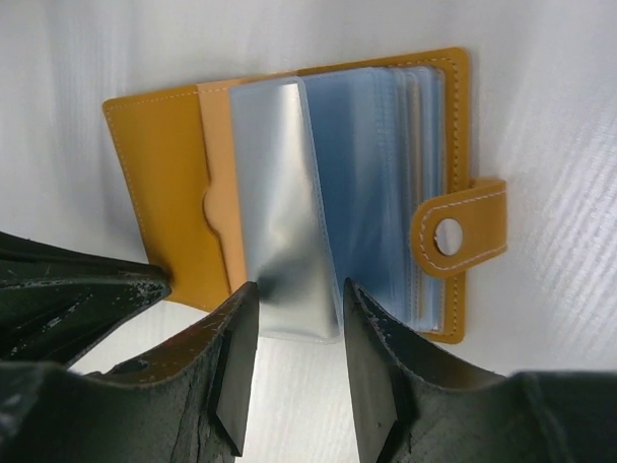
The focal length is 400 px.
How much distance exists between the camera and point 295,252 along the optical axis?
14.2cm

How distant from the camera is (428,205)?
0.390 ft

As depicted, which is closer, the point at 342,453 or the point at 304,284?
the point at 304,284

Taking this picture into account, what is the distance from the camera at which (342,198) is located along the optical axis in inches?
5.28

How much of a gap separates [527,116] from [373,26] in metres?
0.057

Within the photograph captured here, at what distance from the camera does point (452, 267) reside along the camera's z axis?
126mm

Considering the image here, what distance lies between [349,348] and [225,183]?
8.6 centimetres

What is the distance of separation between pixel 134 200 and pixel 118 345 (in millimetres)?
107

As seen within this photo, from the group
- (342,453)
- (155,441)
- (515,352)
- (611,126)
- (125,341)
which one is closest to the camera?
(155,441)

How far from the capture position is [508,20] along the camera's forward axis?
0.382ft

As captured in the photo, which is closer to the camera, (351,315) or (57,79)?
(351,315)

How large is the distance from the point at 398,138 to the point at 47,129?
0.199 m

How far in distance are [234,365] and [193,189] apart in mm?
104

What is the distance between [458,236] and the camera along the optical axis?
0.432 feet

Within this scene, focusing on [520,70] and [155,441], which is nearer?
[155,441]

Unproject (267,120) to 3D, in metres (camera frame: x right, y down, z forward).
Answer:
(-0.014, -0.037, 0.132)

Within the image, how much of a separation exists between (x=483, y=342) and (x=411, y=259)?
44mm

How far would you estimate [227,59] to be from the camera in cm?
16.0

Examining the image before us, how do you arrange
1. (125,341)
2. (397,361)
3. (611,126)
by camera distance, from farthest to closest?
(125,341), (611,126), (397,361)

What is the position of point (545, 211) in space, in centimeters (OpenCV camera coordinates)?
(7.6, -0.6, 12.6)

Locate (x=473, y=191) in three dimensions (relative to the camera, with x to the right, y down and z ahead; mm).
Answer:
(51, -12, 122)

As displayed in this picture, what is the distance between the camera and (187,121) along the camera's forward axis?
170mm

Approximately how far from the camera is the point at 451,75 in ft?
0.413
